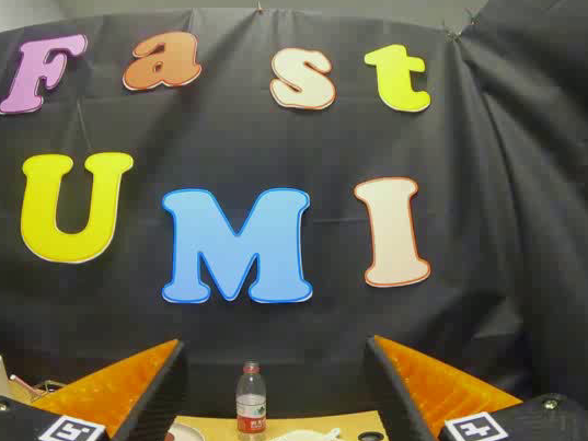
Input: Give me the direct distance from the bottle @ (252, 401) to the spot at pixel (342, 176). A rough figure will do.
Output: 63 cm
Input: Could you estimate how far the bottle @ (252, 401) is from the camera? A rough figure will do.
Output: 62 cm
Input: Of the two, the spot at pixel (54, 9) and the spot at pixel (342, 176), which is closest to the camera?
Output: the spot at pixel (342, 176)
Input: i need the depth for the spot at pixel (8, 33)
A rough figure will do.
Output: 71 cm
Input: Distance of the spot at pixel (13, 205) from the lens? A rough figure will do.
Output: 71 cm
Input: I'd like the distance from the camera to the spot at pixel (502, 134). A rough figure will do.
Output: 80 cm
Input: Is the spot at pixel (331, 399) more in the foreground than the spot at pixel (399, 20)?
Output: yes
